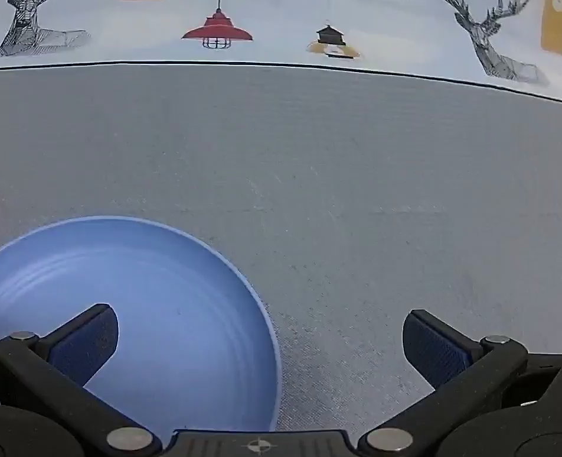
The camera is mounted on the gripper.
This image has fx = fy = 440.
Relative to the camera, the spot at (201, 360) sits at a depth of 235 mm.
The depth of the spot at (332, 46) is 488 mm.
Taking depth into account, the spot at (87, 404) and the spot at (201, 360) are 176 mm apart.
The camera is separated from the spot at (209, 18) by 485 mm.
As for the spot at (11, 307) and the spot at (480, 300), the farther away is the spot at (480, 300).
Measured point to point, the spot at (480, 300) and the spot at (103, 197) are 282 mm apart.
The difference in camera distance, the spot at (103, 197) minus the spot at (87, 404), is 243 mm.
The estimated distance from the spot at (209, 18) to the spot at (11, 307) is 401 mm.
